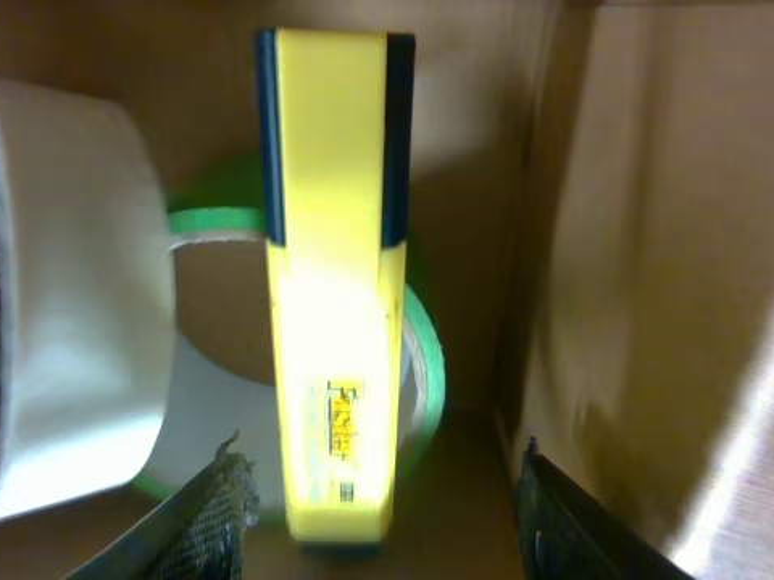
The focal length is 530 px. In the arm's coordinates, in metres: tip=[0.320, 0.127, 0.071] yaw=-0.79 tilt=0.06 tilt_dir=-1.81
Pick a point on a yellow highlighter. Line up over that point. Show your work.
Yellow highlighter: pixel (332, 74)
Going straight down, the gripper lands at: (381, 432)
Offset right in the picture ≈ -0.007 m
Offset up in the picture ≈ 0.069 m
Picture right, in the arm's axes = (cos(yaw), sin(yaw)) = (cos(-0.79), sin(-0.79)) = (0.704, -0.710)
Picture up, in the arm's axes = (-sin(yaw), cos(yaw)) = (0.710, 0.704)
Move = offset right × picture right + offset up × picture up = -0.007 × (0.704, -0.710) + 0.069 × (0.710, 0.704) = (0.044, 0.054) m
New position = tip + move = (0.320, 0.127) + (0.044, 0.054) = (0.364, 0.181) m
Length of the move = √(0.044² + 0.054²) = 0.070 m
Lined up before moving (within 0.02 m)? 0.070 ≥ 0.02, so no
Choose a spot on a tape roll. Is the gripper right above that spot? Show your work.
Tape roll: pixel (50, 236)
Going straight down, the gripper lands at: (381, 432)
Offset right in the picture ≈ -0.052 m
Offset up in the picture ≈ 0.044 m
Picture right, in the arm's axes = (cos(yaw), sin(yaw)) = (cos(-0.79), sin(-0.79)) = (0.704, -0.710)
Picture up, in the arm's axes = (-sin(yaw), cos(yaw)) = (0.710, 0.704)
Move = offset right × picture right + offset up × picture up = -0.052 × (0.704, -0.710) + 0.044 × (0.710, 0.704) = (-0.005, 0.068) m
New position = tip + move = (0.320, 0.127) + (-0.005, 0.068) = (0.315, 0.195) m
Length of the move = √((-0.005)² + 0.068²) = 0.068 m
Lined up (within 0.02 m)? 0.068 ≥ 0.02, so no
